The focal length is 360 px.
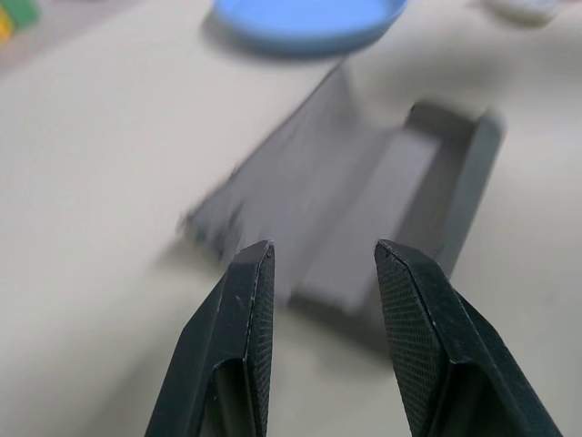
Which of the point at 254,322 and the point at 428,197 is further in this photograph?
the point at 428,197

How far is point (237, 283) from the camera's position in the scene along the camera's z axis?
7.4cm

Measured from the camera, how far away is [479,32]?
0.322 m

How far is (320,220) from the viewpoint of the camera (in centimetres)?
20.2

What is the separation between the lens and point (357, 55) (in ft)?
1.019

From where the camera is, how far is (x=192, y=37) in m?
0.363

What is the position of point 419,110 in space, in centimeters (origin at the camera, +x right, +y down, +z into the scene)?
(9.0, -7.7, 25.3)

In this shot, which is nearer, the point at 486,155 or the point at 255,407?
the point at 255,407

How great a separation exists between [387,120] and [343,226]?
9.7 cm

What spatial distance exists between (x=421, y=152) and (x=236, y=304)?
19.3 centimetres

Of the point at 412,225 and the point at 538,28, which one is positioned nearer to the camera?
the point at 412,225

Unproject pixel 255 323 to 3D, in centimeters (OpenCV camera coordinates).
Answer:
(-0.7, 2.0, 6.8)

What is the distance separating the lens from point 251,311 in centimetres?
6.7

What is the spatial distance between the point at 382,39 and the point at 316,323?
0.279m

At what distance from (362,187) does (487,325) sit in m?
0.154

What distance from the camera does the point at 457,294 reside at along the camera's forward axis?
7.1 cm

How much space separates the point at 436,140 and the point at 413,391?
19.5cm

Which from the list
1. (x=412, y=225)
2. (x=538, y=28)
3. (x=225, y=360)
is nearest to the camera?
(x=225, y=360)

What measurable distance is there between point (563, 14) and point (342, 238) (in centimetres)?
32.5

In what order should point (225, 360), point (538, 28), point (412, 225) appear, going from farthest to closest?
point (538, 28), point (412, 225), point (225, 360)

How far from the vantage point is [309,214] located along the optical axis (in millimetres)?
205

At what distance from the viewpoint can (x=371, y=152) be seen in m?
0.233

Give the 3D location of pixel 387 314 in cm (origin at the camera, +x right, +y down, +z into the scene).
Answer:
(2.4, 2.4, 9.1)
